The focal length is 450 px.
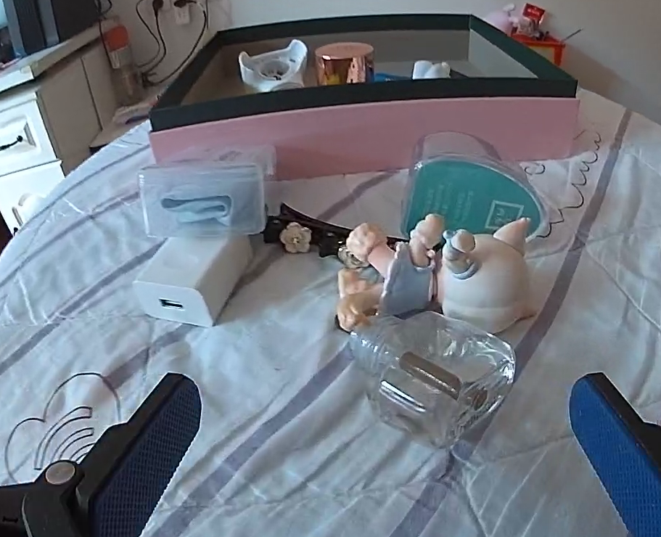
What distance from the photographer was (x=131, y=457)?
0.079m

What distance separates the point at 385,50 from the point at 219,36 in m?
0.178

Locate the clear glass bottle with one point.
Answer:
(437, 376)

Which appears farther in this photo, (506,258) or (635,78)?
(635,78)

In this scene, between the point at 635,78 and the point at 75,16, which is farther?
the point at 635,78

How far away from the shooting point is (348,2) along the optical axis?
1.216 m

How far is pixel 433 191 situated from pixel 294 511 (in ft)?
0.470

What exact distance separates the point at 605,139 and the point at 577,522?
290mm

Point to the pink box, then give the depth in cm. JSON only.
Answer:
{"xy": [363, 124], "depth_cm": 25.7}

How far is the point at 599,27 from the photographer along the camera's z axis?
123.7cm

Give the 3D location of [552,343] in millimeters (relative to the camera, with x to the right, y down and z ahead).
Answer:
(88, 31, 163)

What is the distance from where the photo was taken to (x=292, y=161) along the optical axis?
0.271m

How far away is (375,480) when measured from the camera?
0.130 m

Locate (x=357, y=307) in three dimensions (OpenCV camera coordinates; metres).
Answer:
(0.010, 0.014, 0.164)

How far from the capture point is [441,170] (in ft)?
0.620

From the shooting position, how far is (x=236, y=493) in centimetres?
13.0

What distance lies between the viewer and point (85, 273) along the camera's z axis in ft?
0.727

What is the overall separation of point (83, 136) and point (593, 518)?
50.62 inches

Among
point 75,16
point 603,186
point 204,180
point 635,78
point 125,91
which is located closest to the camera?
point 204,180
